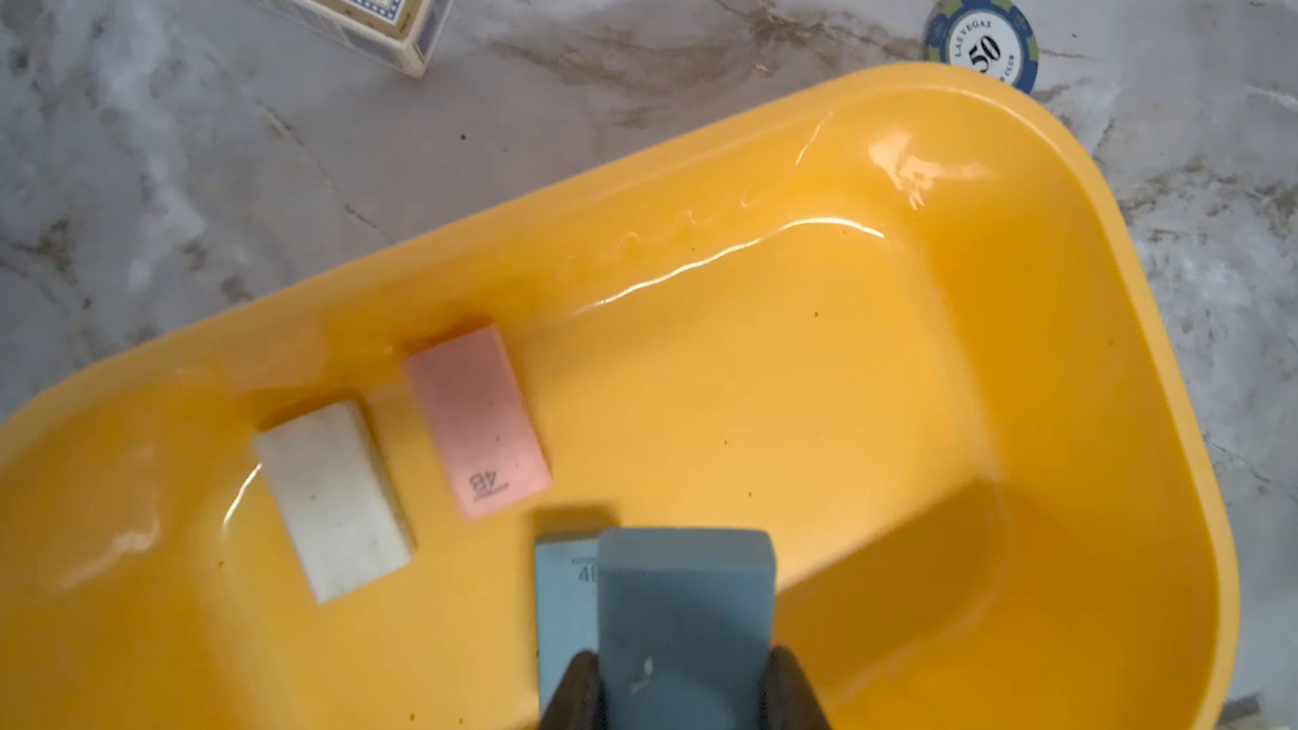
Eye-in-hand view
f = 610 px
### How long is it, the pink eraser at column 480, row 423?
1.7 inches

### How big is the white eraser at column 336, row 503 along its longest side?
1.7 inches

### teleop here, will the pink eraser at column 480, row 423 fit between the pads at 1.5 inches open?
yes

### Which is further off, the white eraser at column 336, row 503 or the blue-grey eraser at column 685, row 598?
the white eraser

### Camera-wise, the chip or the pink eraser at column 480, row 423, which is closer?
the pink eraser

